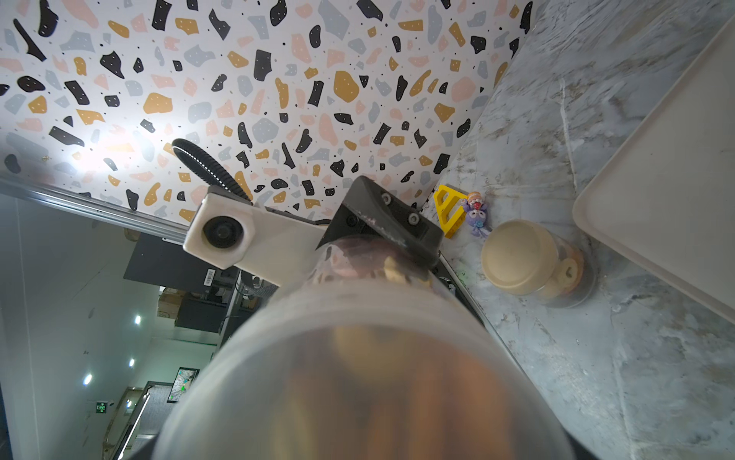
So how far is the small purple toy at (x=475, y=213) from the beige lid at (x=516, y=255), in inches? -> Straight line: 8.0 inches.
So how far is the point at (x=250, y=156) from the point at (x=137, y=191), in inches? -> Straight line: 11.0 inches.
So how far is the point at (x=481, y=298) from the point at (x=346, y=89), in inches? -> Straight line: 20.1 inches.
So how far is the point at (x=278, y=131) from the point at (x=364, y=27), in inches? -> Straight line: 11.3 inches.
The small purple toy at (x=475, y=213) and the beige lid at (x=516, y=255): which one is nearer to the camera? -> The nearer one is the beige lid.
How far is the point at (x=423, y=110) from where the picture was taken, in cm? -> It's 65.5 centimeters away.
